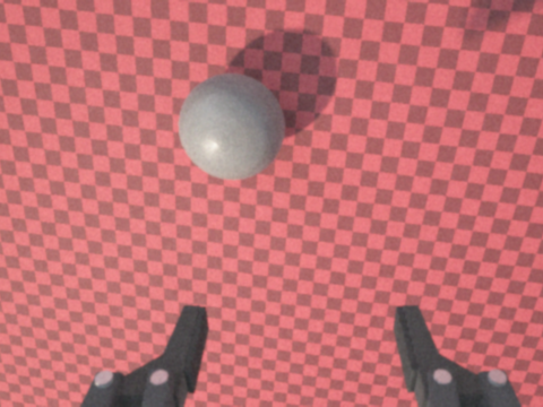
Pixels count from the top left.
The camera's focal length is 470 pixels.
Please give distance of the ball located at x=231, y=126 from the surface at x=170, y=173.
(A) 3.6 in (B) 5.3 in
A

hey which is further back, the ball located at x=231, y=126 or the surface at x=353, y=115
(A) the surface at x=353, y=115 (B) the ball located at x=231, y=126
A

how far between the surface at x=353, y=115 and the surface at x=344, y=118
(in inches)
0.2 in.

